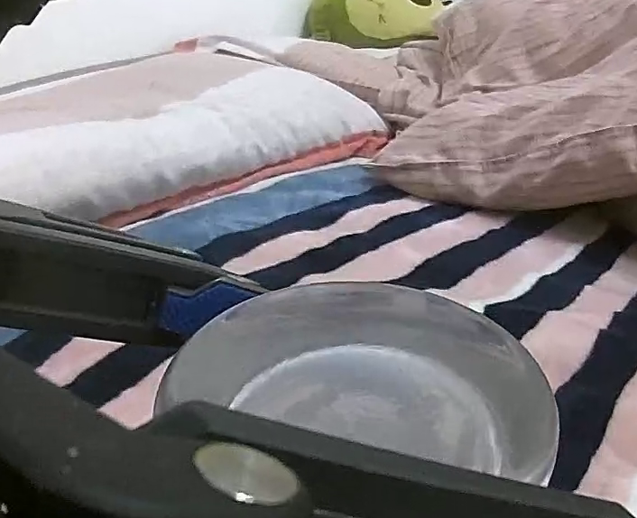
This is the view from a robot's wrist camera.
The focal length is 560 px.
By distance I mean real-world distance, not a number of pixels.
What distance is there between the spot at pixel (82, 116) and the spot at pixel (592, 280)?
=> roughly 20.3 inches
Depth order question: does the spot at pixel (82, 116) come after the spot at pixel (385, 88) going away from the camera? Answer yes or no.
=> no
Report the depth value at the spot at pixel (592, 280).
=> roughly 16.0 inches
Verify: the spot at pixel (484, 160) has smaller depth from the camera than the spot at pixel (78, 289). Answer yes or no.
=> no
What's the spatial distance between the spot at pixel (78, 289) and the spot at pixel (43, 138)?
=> roughly 14.4 inches
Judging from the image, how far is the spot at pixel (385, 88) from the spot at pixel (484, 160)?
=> roughly 9.2 inches
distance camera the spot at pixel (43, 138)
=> roughly 15.8 inches
